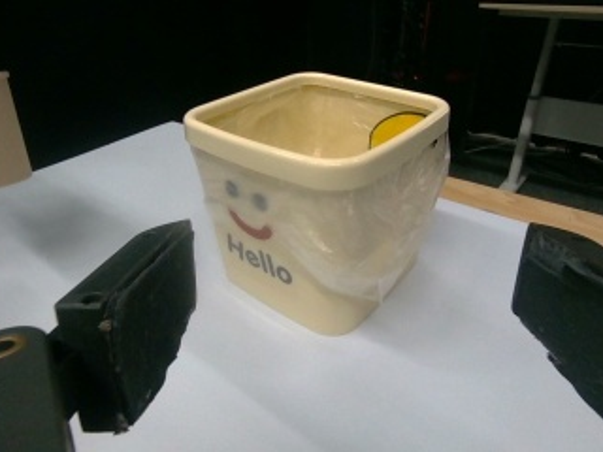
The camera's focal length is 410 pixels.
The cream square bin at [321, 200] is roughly 0.185 m across.
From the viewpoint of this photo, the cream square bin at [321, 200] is 0.242 m away.
